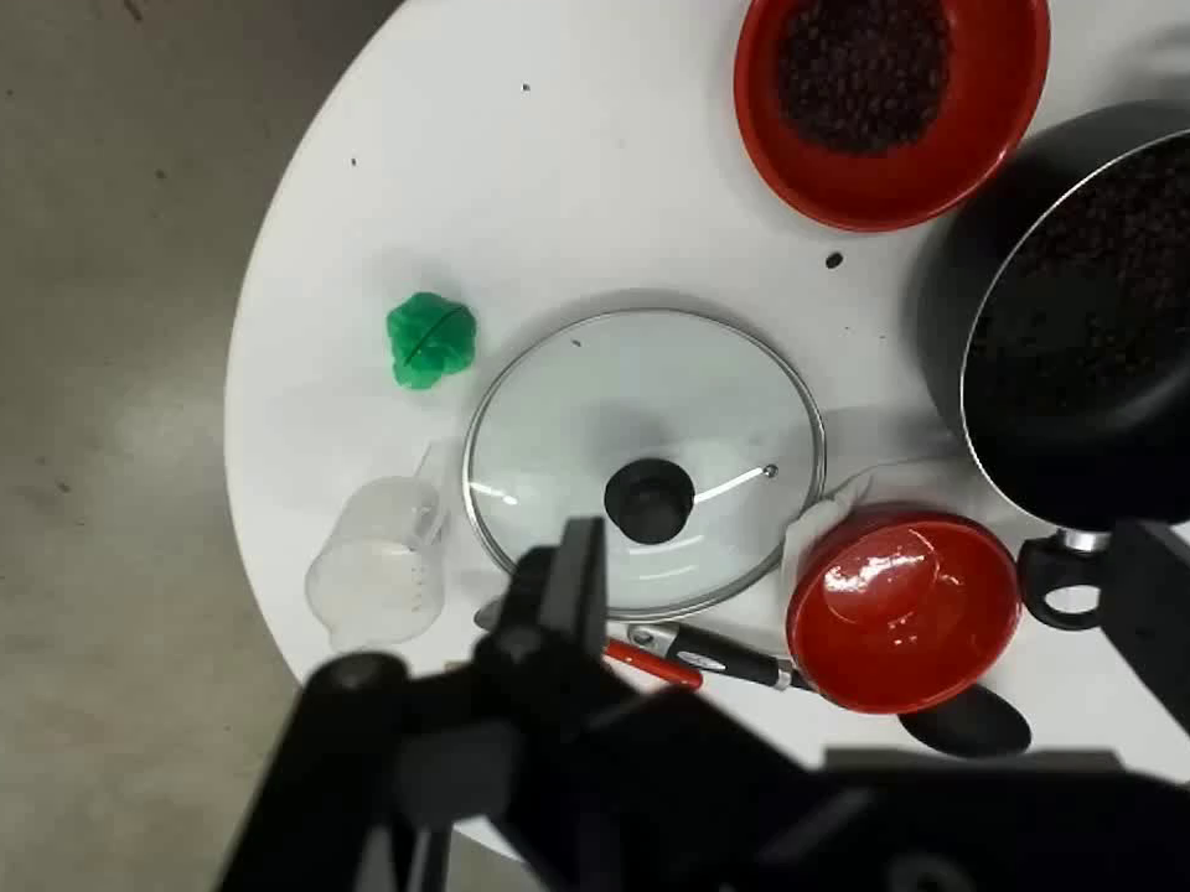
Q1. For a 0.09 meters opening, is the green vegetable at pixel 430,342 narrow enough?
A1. Yes.

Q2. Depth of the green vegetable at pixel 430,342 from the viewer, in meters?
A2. It's 0.512 meters away.

